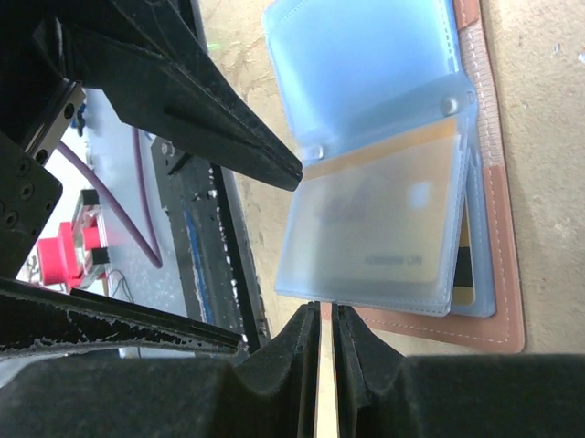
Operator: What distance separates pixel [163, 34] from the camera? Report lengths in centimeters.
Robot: 11.3
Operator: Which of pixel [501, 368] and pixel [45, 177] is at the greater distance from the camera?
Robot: pixel [45, 177]
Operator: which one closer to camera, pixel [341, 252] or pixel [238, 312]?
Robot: pixel [341, 252]
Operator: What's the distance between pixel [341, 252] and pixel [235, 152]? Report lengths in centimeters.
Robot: 5.4
